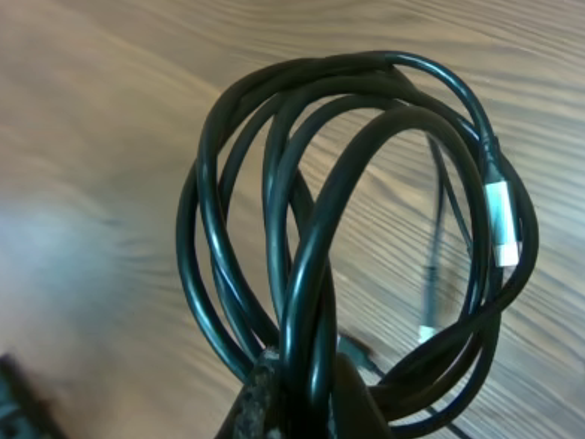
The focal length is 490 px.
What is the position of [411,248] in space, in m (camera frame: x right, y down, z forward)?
(0.086, 0.021, 0.346)

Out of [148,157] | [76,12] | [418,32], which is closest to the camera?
[418,32]

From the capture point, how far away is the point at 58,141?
56.5 centimetres

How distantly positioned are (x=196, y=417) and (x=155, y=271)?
0.443 ft

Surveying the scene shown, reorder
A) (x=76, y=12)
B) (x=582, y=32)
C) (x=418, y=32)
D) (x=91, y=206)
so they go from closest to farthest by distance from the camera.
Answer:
(x=582, y=32)
(x=418, y=32)
(x=91, y=206)
(x=76, y=12)

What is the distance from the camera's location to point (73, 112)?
558 millimetres

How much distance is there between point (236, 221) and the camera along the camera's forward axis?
0.426 metres

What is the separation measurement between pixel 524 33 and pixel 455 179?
0.370ft

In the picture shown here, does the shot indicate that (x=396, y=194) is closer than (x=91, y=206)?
Yes

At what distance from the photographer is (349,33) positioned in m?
0.392

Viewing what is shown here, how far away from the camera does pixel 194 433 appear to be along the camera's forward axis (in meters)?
0.421

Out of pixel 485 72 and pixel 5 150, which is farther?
pixel 5 150

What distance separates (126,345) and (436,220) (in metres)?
0.315

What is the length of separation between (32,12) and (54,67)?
4.17 inches

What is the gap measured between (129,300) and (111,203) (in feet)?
0.337

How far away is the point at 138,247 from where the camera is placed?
0.480 m

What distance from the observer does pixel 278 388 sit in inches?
3.05

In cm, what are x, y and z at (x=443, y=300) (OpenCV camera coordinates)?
(10.5, 5.6, 33.0)

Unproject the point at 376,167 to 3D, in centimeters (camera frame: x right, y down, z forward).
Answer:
(6.5, -3.9, 36.6)

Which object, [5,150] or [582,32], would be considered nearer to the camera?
[582,32]

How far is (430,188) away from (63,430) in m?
0.429

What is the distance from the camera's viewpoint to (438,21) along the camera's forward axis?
1.164 feet

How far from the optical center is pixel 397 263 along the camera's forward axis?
0.349 m
